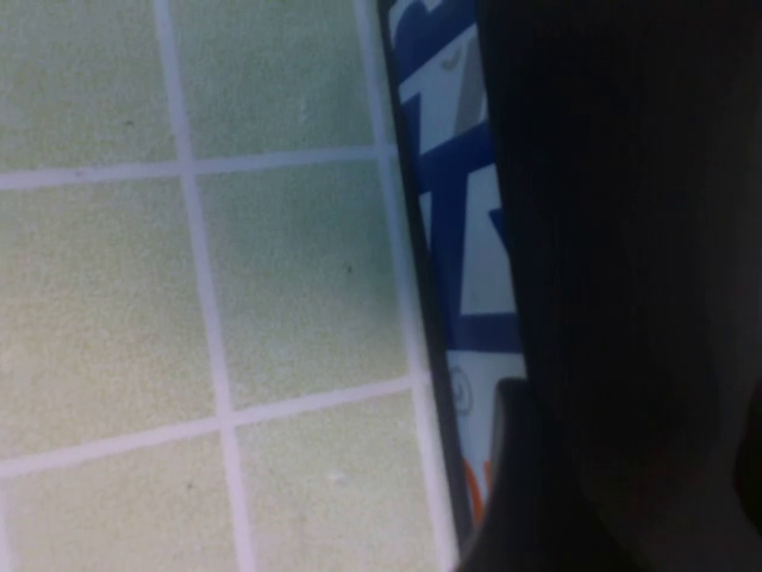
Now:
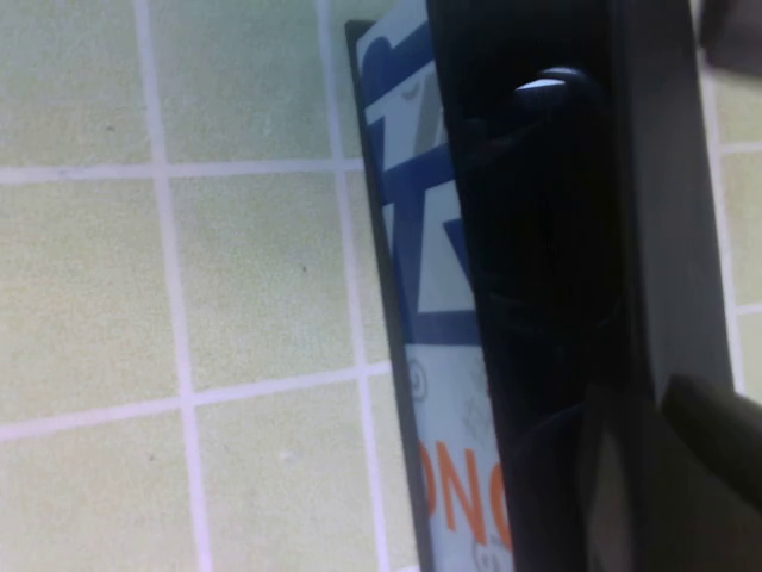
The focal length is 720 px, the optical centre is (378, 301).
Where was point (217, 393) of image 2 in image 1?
[258, 411]
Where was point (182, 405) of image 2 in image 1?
[221, 426]
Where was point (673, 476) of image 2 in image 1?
on the gripper
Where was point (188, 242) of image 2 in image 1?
[220, 245]
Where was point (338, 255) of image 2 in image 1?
[386, 252]
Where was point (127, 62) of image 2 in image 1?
[145, 48]
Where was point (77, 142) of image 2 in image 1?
[94, 140]
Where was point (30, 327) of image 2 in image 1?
[51, 347]
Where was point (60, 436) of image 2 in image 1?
[88, 466]
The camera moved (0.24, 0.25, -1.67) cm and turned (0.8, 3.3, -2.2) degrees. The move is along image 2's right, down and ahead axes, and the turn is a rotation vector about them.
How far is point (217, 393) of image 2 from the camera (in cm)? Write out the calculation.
Match in image 1: (258, 411)
Lens distortion: small
Corrected for the turn = (258, 411) rotated by (-0.8, -3.3, 2.2) degrees = (210, 417)
Shift in y = 417 − 393 = 24 px
Pixels from centre = 417 − 301 = 116 px
Depth = (focal length × move down − pixels from centre × move ahead) ÷ shift = (720 × 0.25 − 116 × (-1.67)) ÷ 24 = (180 − (-193.72)) ÷ 24 = 373.72 ÷ 24 = 15.6 cm
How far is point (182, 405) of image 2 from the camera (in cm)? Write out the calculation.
Match in image 1: (221, 426)
Lens distortion: small
Corrected for the turn = (221, 426) rotated by (-0.8, -3.3, 2.2) degrees = (172, 431)
Shift in y = 431 − 405 = 26 px
Pixels from centre = 431 − 301 = 130 px
Depth = (focal length × move down − pixels from centre × move ahead) ÷ shift = (720 × 0.25 − 130 × (-1.67)) ÷ 26 = (180 − (-217.1)) ÷ 26 = 397.1 ÷ 26 = 15.3 cm
